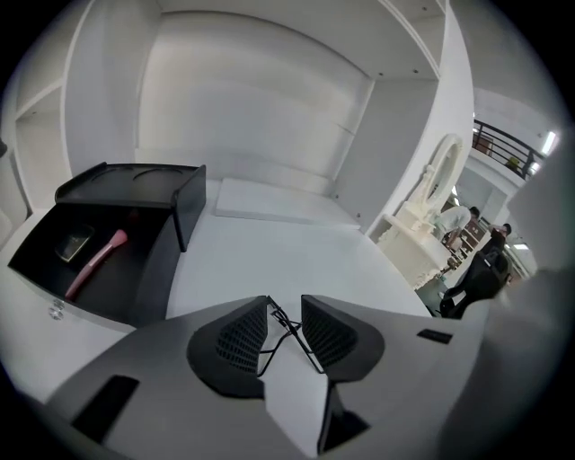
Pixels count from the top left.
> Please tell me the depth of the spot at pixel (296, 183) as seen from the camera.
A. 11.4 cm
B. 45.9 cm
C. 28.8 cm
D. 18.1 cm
B
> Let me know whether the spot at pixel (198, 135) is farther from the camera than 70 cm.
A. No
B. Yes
A
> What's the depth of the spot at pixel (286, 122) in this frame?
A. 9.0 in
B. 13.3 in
B
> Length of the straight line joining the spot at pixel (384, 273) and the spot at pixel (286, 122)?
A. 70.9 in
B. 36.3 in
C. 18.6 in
C
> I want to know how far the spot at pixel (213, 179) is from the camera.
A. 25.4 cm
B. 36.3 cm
B
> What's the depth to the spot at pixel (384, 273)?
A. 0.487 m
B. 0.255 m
B
